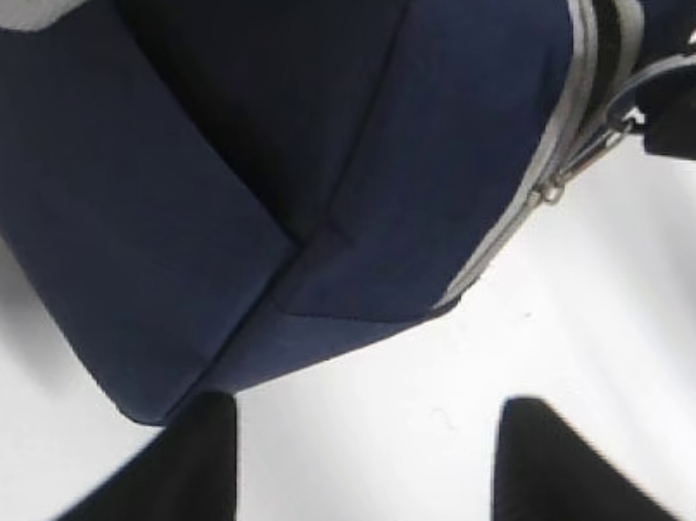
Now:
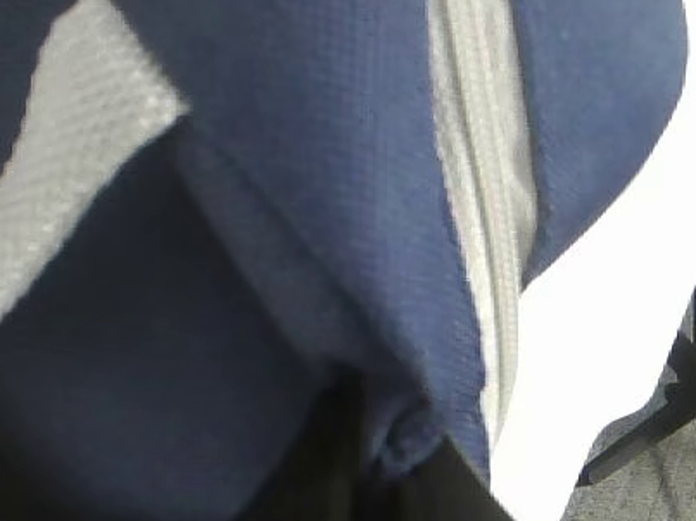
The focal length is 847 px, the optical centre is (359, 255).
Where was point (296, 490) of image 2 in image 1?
on the gripper
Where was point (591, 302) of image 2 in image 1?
[649, 425]
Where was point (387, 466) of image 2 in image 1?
on the gripper
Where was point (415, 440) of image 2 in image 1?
on the gripper
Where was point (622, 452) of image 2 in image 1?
out of view
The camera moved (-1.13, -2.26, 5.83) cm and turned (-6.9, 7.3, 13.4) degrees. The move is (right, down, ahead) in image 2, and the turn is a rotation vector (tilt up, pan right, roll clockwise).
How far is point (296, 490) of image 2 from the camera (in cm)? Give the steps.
Match in image 1: it moves with the camera, so can't triangulate
Estimated depth ≈ 8.8 cm
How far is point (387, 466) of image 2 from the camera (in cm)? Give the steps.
Match in image 1: it moves with the camera, so can't triangulate
Estimated depth ≈ 9.6 cm
